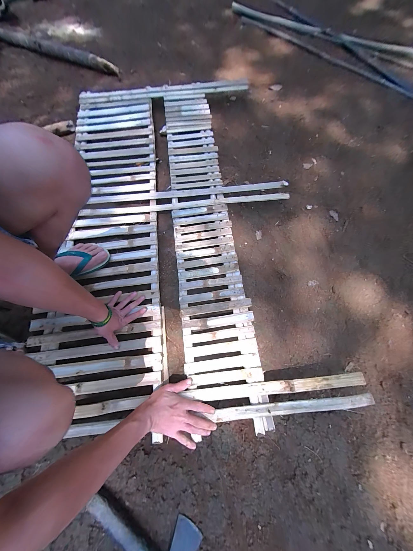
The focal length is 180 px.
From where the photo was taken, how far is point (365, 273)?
2.136ft

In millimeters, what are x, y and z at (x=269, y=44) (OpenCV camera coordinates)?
(421, -1545, 1182)

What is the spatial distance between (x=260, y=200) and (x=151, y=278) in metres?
0.516

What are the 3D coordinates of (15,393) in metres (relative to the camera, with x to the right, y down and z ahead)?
(-0.262, 0.162, 0.243)

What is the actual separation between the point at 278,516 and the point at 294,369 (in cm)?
32.7

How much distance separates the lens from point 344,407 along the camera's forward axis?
0.442 meters

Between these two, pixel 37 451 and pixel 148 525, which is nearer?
pixel 37 451

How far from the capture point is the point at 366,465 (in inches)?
18.01

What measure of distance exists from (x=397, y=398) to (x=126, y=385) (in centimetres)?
78.5

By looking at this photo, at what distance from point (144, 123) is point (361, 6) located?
158.6cm

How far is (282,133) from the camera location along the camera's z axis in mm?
934

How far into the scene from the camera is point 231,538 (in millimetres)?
413

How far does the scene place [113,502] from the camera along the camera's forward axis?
16.52 inches

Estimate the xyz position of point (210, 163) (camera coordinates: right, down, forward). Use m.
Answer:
(0.016, -0.497, 0.783)

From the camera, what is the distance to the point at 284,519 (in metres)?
0.423

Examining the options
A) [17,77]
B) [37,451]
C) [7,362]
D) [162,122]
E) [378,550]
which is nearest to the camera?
[37,451]

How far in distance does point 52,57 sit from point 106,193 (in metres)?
1.354

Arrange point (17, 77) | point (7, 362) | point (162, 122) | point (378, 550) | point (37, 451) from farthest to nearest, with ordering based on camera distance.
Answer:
point (17, 77)
point (162, 122)
point (378, 550)
point (7, 362)
point (37, 451)

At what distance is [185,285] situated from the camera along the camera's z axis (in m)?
0.594

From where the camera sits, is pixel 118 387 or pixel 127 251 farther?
pixel 127 251

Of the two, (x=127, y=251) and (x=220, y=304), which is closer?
(x=220, y=304)

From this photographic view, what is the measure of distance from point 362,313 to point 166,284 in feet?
2.238

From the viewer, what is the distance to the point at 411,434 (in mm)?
490
